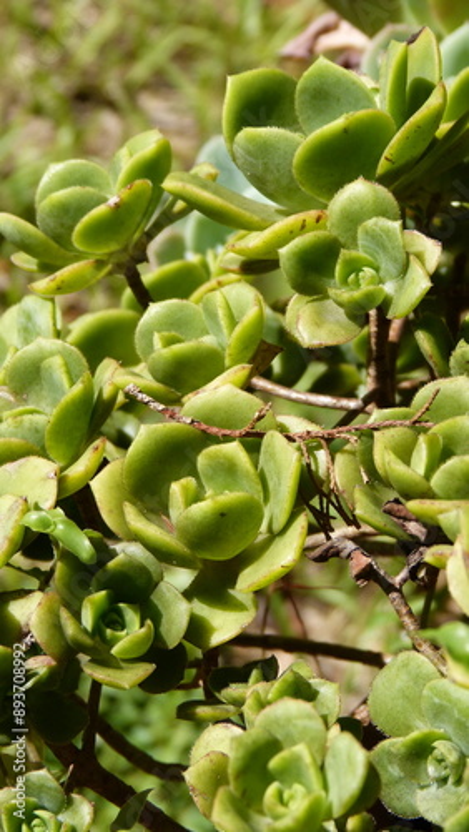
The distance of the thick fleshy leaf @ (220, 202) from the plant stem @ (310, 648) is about 18.3 centimetres.
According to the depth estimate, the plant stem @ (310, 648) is 65.5 centimetres from the camera.
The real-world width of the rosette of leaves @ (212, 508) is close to 7.5 centimetres.
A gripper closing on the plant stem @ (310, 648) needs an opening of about 0.6 centimetres.
